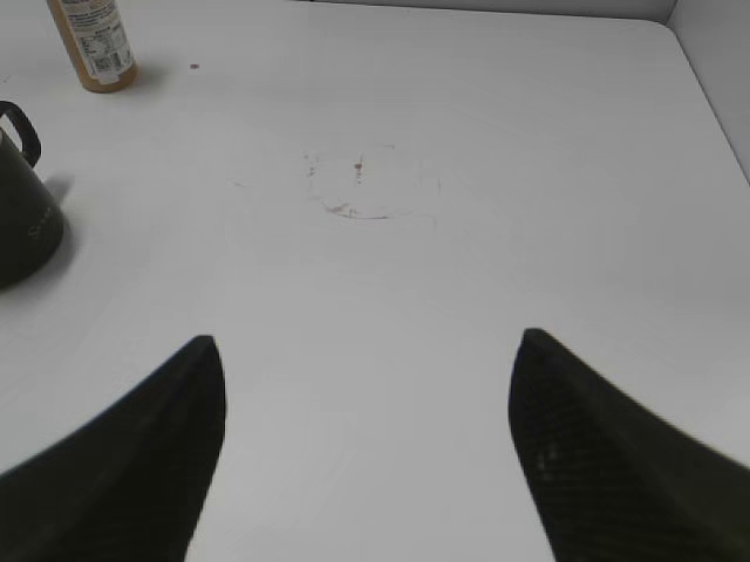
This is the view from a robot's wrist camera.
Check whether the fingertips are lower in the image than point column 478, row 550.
no
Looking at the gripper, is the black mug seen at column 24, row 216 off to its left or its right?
left
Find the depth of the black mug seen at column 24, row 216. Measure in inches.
about 14.3 in
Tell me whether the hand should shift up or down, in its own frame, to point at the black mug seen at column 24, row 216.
down
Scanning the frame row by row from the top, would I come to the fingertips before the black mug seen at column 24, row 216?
no
